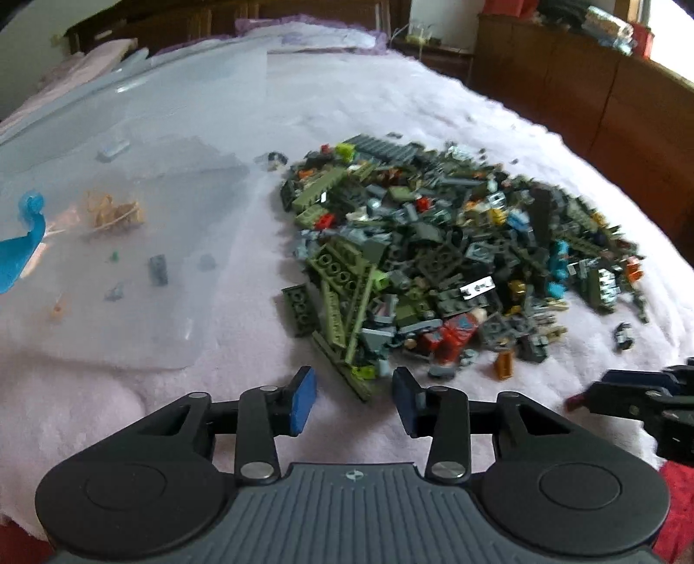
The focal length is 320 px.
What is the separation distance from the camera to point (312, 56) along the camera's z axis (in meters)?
1.039

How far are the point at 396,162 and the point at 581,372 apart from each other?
0.258m

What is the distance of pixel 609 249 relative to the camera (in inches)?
9.18

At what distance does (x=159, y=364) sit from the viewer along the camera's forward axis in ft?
0.544

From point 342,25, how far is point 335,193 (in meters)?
1.677

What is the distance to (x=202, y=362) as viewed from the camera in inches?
6.71

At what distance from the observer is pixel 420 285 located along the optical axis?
0.191 meters

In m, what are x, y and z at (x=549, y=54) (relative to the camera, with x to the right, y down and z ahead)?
(0.955, -1.192, 1.030)

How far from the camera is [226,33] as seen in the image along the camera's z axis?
118.8 cm

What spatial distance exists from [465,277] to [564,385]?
97 mm

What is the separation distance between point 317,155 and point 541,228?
0.723 feet

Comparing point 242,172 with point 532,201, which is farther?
point 242,172

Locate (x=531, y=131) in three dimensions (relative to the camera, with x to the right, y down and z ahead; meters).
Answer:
(0.353, -0.332, 0.519)

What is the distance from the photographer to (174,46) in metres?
1.119

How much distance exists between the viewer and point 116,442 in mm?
57

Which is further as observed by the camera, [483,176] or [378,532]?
[483,176]

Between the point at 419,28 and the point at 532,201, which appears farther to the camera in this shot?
the point at 419,28

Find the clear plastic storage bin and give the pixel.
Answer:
(130,243)
